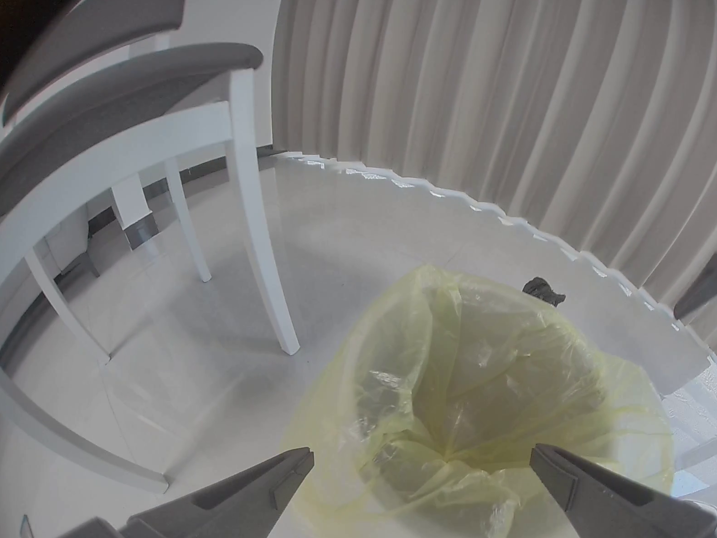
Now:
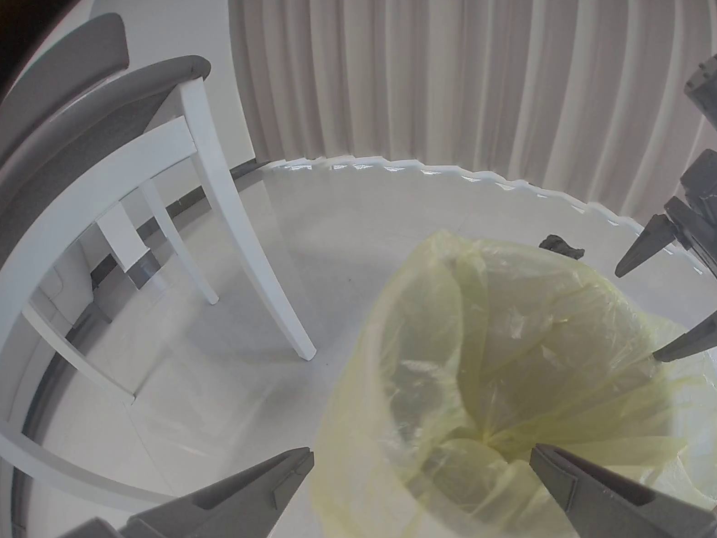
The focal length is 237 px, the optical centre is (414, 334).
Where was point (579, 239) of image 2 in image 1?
[564, 285]
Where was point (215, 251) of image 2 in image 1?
[214, 229]
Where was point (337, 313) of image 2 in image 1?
[325, 315]
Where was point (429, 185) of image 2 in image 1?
[434, 206]
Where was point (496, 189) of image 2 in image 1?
[496, 222]
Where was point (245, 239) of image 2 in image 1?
[257, 229]
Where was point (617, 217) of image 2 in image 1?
[607, 268]
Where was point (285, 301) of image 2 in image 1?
[280, 294]
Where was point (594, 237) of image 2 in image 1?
[581, 286]
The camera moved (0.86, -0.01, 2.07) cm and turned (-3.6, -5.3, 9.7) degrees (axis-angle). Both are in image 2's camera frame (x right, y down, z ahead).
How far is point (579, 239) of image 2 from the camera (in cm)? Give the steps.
Same point in image 1: (564, 285)
Lens distortion: too large to triangulate
Depth by eye ≈ 72.5 cm
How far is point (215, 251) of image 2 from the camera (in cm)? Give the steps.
Same point in image 1: (214, 229)
Lens distortion: too large to triangulate
Depth by eye ≈ 68.5 cm
